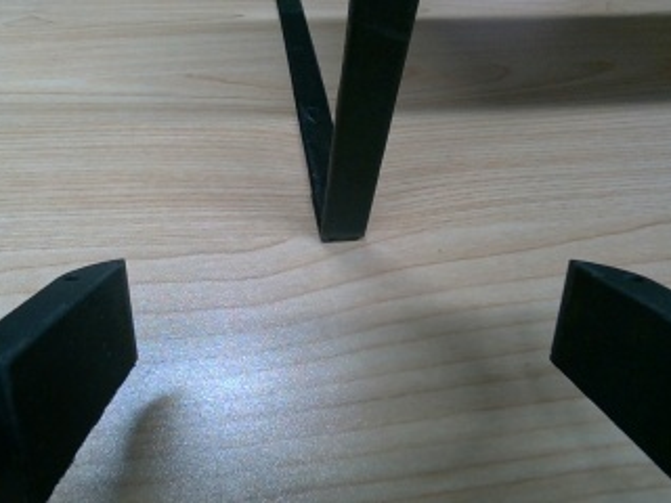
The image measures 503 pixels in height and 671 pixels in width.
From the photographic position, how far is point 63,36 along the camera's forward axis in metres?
0.27

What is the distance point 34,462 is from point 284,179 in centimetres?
15.8

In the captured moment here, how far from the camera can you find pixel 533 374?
157mm

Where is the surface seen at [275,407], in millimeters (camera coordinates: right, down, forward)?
(-19, 49, 140)

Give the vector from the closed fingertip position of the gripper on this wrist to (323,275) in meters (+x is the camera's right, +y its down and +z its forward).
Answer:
(-0.004, 0.002, 0.060)

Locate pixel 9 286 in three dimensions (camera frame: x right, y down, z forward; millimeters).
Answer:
(-119, 13, 156)

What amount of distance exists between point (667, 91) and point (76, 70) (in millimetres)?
345

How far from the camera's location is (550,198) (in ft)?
0.70

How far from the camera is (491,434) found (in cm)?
14.3

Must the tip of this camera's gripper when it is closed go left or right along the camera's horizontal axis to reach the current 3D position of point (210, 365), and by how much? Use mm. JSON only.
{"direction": "left", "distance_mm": 40}

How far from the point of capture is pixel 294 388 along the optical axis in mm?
145

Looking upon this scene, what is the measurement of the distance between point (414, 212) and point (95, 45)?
0.22 meters

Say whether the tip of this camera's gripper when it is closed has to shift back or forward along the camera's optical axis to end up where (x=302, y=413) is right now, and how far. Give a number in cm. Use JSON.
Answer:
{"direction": "forward", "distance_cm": 2.6}

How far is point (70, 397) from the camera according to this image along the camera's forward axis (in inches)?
2.81

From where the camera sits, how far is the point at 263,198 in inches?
7.75

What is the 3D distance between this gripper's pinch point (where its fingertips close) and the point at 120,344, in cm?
5.1

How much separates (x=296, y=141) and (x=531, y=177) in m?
0.11

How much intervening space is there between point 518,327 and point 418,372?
0.04 m

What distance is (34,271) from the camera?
0.16 m

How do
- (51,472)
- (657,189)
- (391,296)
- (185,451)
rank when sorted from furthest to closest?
(657,189) → (391,296) → (185,451) → (51,472)

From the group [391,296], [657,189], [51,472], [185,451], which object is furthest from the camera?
[657,189]

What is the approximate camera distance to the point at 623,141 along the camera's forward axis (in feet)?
0.81

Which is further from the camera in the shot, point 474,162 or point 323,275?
point 474,162

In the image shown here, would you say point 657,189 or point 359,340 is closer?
point 359,340

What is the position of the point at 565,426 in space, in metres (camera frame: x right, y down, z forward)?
(0.071, 0.054, 0.147)

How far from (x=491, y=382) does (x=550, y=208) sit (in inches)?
3.71

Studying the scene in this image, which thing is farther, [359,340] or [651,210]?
[651,210]
